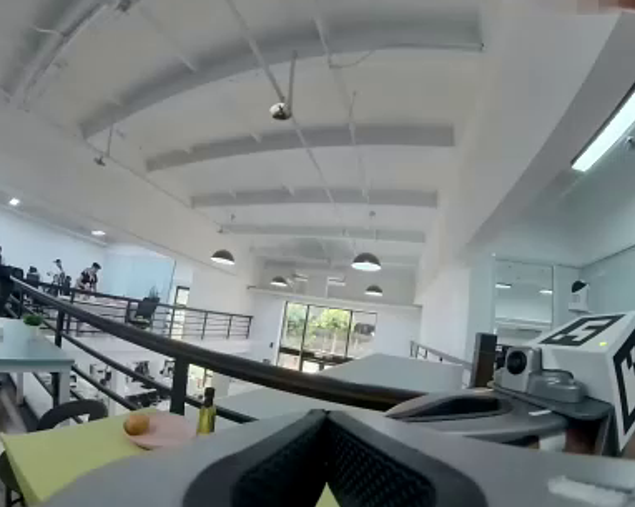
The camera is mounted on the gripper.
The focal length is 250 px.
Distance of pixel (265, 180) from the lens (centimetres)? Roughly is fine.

Around 450 cm

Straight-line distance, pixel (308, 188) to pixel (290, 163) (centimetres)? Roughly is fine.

Around 76 cm

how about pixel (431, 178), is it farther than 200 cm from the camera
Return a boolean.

True

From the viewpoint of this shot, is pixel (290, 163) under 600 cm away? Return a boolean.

True

